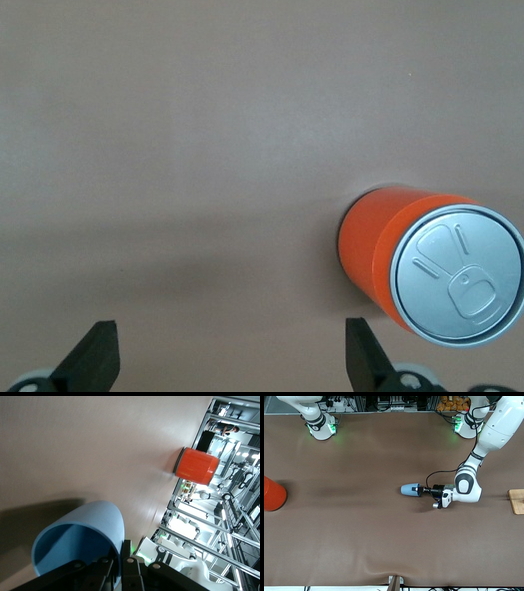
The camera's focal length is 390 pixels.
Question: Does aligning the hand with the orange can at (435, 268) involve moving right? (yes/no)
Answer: yes

